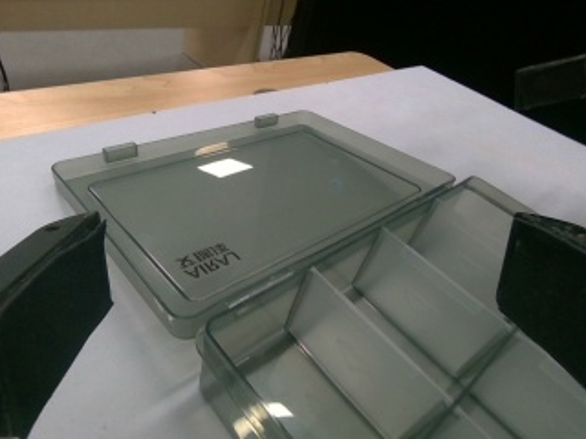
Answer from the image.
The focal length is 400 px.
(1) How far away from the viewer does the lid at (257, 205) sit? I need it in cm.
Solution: approximately 24.0 centimeters
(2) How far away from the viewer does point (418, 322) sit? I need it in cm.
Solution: approximately 18.4 centimeters
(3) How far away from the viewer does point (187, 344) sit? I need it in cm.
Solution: approximately 16.1 centimeters
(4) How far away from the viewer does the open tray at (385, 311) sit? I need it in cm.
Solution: approximately 19.6 centimeters
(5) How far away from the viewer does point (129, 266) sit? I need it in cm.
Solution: approximately 16.3 centimeters
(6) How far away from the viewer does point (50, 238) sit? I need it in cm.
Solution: approximately 7.2 centimeters
